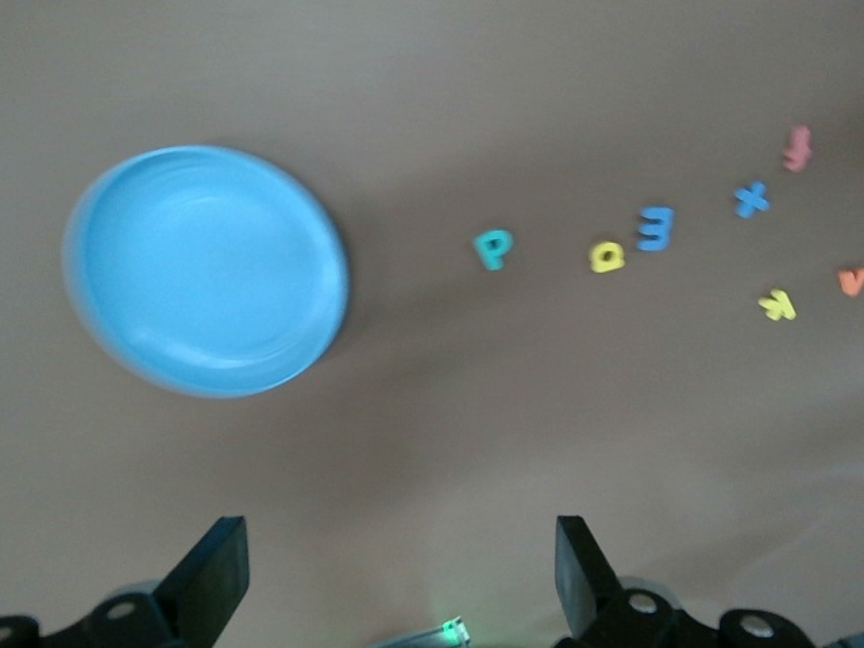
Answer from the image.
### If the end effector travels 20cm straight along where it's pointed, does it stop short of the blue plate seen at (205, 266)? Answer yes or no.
Yes.

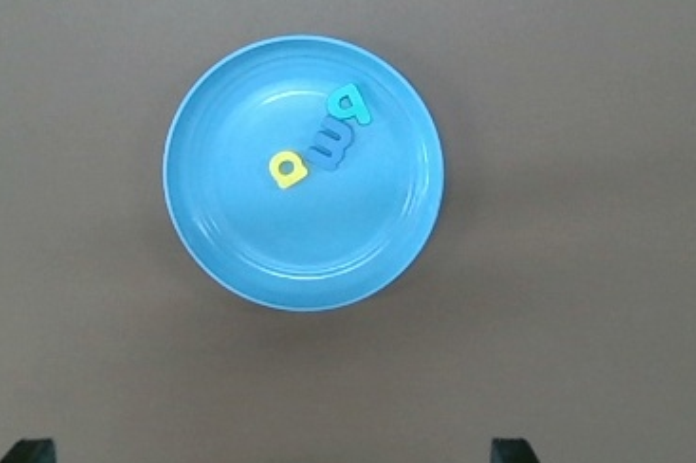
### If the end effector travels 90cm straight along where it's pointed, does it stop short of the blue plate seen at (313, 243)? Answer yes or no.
No.

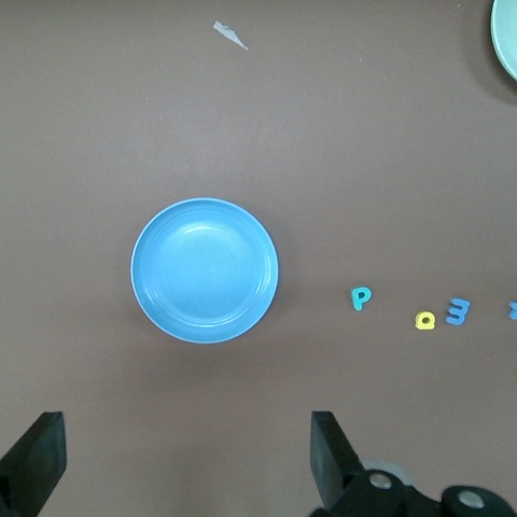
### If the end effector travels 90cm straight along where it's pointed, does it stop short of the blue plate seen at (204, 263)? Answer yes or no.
No.

